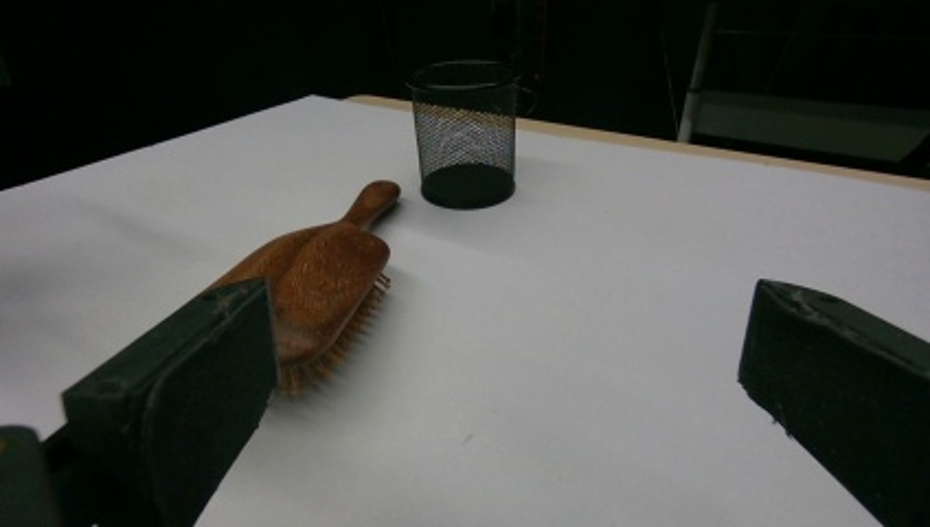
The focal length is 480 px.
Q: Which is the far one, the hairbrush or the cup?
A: the cup
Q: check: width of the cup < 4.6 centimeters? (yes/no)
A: no
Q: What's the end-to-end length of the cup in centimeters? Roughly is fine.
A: about 13 centimeters
